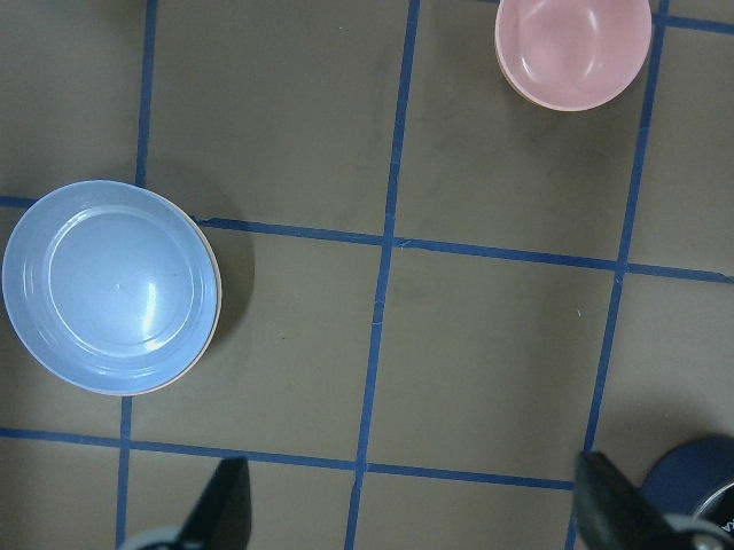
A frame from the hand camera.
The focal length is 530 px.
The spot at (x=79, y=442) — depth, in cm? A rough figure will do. 56 cm.
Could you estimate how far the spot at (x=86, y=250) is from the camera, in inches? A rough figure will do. 21 in.
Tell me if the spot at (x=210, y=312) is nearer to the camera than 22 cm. No.
